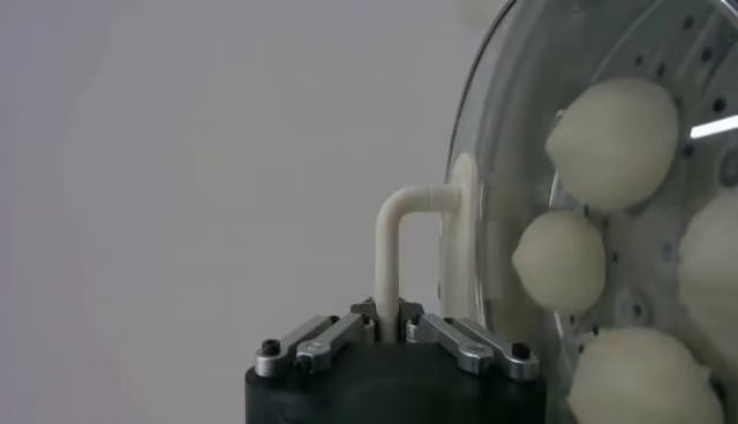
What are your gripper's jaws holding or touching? a white curved handle
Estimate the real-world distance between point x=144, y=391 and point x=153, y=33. ~47.6 cm
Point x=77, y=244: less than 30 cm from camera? no
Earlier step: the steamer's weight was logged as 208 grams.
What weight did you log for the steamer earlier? 208 grams
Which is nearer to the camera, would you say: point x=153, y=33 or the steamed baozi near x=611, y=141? the steamed baozi near x=611, y=141
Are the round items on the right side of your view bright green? No, they are white or cream-coloured.
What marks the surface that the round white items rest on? small dark holes
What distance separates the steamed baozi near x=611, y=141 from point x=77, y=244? ~59.4 cm
